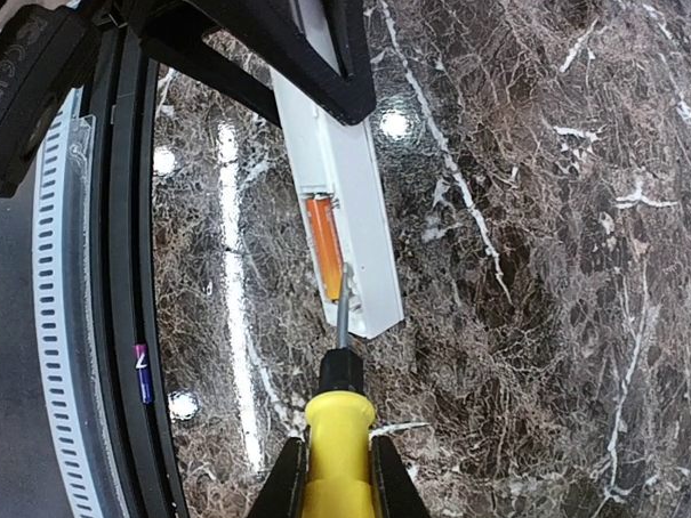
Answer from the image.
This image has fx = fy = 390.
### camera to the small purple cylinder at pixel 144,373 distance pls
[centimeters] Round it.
25 cm

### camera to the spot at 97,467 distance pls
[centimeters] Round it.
24 cm

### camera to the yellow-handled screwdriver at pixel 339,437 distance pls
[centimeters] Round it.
9 cm

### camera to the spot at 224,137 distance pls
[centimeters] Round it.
26 cm

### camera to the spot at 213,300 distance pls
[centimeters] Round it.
25 cm

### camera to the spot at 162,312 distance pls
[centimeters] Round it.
25 cm

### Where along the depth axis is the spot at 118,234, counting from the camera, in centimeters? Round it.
26 cm

